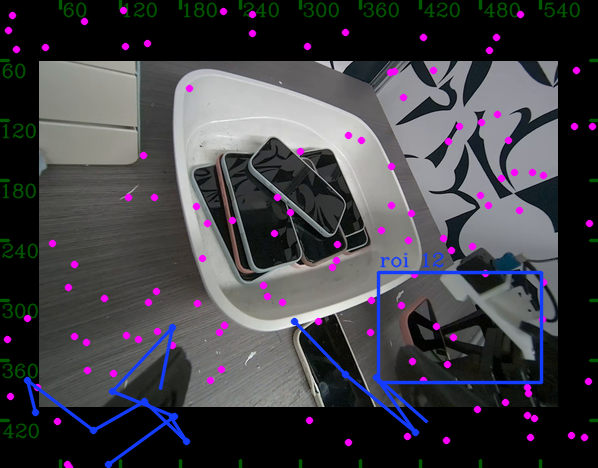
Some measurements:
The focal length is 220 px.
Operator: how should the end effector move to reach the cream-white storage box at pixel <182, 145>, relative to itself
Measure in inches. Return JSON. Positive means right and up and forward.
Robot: {"right_in": -3.8, "up_in": 2.5, "forward_in": 6.0}
